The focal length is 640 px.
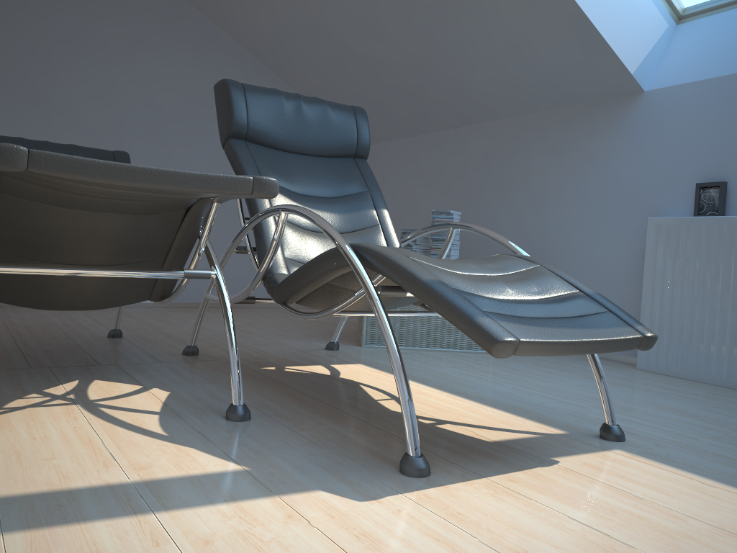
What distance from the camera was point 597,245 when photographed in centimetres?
373

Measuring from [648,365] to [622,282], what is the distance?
0.51 metres

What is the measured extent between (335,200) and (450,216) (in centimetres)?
106

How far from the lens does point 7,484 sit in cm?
131

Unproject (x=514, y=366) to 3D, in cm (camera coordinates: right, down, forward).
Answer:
(73, 45, 321)

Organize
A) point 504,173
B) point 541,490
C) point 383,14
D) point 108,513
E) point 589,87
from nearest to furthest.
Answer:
point 108,513, point 541,490, point 589,87, point 383,14, point 504,173

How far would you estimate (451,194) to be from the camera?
15.8 feet

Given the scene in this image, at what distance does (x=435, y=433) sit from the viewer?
190cm

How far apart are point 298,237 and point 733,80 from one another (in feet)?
7.46

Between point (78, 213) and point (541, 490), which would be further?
point (78, 213)

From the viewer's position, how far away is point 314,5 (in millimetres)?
4223

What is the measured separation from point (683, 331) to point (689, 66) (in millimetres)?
1401

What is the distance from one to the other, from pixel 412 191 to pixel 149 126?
212 cm

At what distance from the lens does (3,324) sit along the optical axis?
3573 millimetres

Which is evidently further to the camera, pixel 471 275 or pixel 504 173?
pixel 504 173

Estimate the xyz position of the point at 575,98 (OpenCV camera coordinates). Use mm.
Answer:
(1245, -1072, 3839)

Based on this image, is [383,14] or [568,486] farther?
[383,14]

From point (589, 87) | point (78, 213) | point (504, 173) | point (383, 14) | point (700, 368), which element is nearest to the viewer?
point (78, 213)

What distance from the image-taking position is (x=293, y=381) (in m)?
2.50

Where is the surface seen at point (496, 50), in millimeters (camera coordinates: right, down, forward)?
(760, -1335, 3777)

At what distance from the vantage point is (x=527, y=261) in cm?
209

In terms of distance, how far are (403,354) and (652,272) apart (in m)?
1.36

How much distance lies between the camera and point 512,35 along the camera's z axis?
11.8ft
